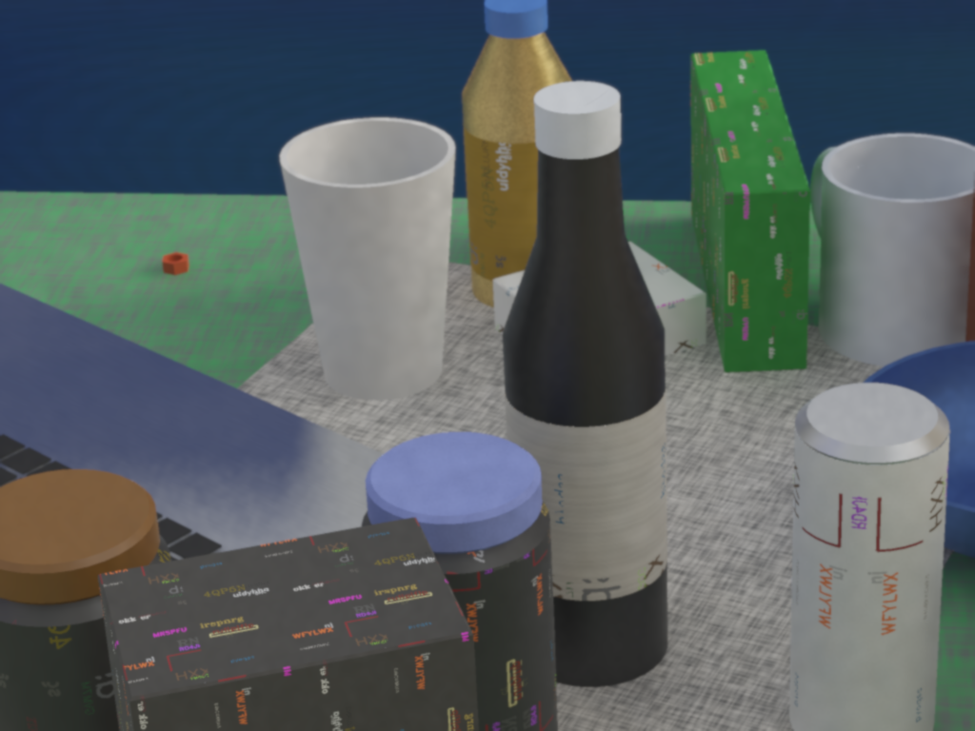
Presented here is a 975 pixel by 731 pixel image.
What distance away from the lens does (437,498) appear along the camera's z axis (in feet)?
2.70

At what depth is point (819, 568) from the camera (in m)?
0.86

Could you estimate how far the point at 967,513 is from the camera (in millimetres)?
955

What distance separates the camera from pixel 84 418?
1.12 meters

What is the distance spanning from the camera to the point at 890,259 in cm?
113.1

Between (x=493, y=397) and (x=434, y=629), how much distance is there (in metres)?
0.47

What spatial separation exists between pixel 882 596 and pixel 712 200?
366 mm

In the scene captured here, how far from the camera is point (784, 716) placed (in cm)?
91.9

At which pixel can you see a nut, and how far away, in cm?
(175, 264), 127.8 cm

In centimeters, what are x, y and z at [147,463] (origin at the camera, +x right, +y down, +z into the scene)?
(-15.1, 4.3, 108.3)

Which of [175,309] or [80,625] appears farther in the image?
[175,309]

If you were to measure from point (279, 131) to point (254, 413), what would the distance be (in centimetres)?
45.0

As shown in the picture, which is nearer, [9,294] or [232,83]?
[9,294]

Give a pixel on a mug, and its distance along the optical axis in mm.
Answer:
(893, 244), 1127 mm

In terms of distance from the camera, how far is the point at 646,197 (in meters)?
1.52

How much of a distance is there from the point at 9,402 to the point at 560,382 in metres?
0.36

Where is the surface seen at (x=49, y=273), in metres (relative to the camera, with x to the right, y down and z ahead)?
(-0.230, -0.048, 1.289)

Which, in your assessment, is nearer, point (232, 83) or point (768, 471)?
point (768, 471)

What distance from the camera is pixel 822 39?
4.793 feet
